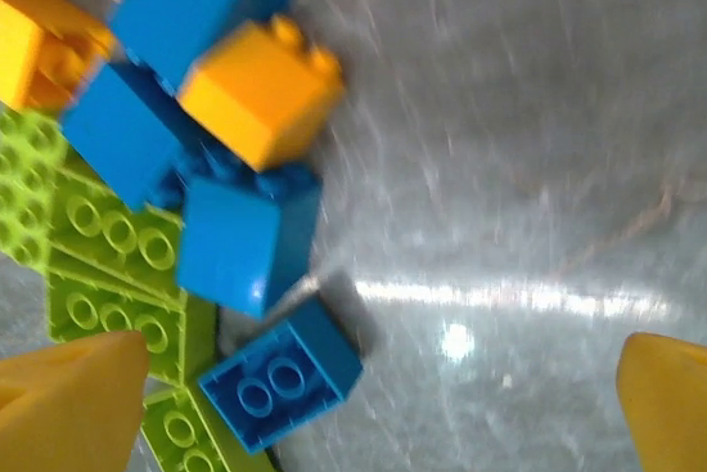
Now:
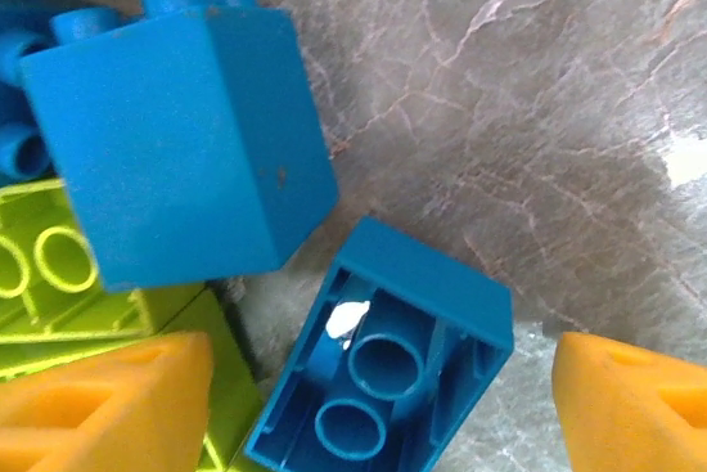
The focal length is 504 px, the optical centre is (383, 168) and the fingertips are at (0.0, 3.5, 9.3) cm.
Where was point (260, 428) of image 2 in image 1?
[211, 377]
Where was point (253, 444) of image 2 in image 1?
[204, 383]
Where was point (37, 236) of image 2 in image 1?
[149, 233]
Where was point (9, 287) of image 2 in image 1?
[120, 246]
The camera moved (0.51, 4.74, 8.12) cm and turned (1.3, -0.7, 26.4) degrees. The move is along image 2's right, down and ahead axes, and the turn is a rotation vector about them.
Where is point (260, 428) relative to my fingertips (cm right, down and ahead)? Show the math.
Same point in image 1: (211, 377)
Lens distortion: small
Corrected for the turn = (211, 377) rotated by (-1.3, 0.7, -26.4) degrees = (330, 444)
Shift in x = 330 − 260 = 70 px
Pixels from centre = 330 − 383 = -53 px
Depth = (focal length × move right − pixels from centre × move ahead) / shift = (504 × 0.51 − (-53) × 8.12) / 70 = (257.04 − (-430.36)) / 70 = 687.4 / 70 = 9.8 cm
Right of the camera = (x − centre x) × depth / focal length = (260 − 383) × 9.8 / 504 = -2.4 cm
Down from the camera = (y − centre y) × depth / focal length = (428 − 168) × 9.8 / 504 = 5.1 cm
Offset = (right, down, depth) − fingertips = (-2.4, 5.1, 9.8) − (0.0, 3.5, 9.3) = (-2.4, 1.6, 0.5) cm
Between the fingers? maybe
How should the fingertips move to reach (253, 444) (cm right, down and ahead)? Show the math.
Same point in image 1: (204, 383)
Lens distortion: small
Corrected for the turn = (204, 383) rotated by (-1.3, 0.7, -26.4) degrees = (326, 452)
Shift in x = 326 − 253 = 73 px
Pixels from centre = 326 − 383 = -57 px
Depth = (focal length × move right − pixels from centre × move ahead) / shift = (504 × 0.51 − (-57) × 8.12) / 73 = (257.04 − (-462.84)) / 73 = 719.88 / 73 = 9.9 cm
Right of the camera = (x − centre x) × depth / focal length = (253 − 383) × 9.9 / 504 = -2.6 cm
Down from the camera = (y − centre y) × depth / focal length = (444 − 168) × 9.9 / 504 = 5.4 cm
Offset = (right, down, depth) − fingertips = (-2.6, 5.4, 9.9) − (0.0, 3.5, 9.3) = (-2.6, 1.9, 0.6) cm
Between the fingers? no
